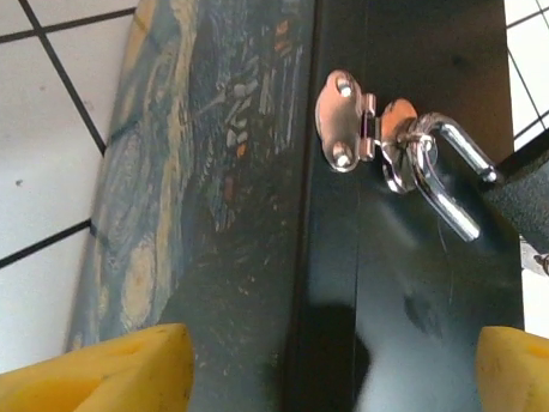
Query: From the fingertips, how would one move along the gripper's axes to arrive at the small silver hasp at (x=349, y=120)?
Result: Right: 0.3 centimeters; up: 3.8 centimeters; forward: 2.7 centimeters
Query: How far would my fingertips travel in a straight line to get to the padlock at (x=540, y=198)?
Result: Roughly 7.2 centimeters
